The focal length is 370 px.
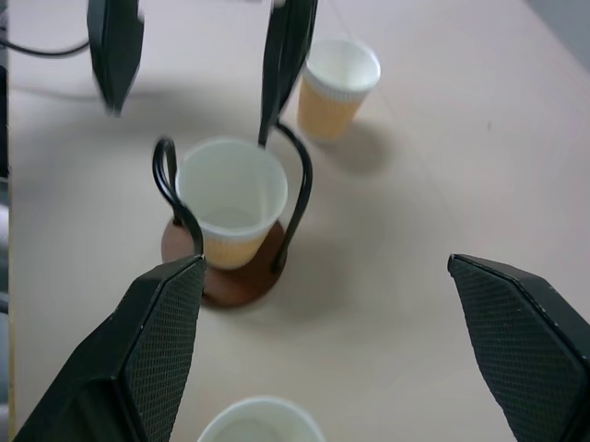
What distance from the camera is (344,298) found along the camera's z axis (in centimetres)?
31.1

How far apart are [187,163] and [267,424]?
0.169 metres

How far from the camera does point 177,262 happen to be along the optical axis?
0.094 meters

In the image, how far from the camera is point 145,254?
0.979 ft

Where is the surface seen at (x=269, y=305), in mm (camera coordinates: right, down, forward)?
(-17, 69, 297)

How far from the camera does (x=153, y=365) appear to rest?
0.218 feet

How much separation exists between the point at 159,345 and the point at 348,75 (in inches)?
13.78

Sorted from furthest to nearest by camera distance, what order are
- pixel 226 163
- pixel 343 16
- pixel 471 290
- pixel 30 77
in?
pixel 343 16 → pixel 30 77 → pixel 226 163 → pixel 471 290

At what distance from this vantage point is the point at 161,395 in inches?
2.74

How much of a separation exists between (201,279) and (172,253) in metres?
0.213

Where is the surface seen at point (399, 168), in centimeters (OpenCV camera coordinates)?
(11.9, -5.9, 39.7)

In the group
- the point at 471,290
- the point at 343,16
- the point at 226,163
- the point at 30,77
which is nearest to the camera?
the point at 471,290

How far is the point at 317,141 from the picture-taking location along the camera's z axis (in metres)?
0.390

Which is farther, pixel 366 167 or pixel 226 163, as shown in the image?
pixel 366 167

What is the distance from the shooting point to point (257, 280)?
300 millimetres

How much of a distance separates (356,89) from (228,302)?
0.215 metres

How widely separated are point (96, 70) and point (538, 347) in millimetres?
188

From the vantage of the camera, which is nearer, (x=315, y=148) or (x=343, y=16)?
(x=315, y=148)

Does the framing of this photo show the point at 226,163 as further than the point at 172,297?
Yes

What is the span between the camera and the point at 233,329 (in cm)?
28.4

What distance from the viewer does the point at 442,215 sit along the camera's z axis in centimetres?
37.9

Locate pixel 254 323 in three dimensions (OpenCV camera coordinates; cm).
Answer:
(-2.8, 8.1, 28.9)

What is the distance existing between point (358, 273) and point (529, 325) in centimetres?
25.7
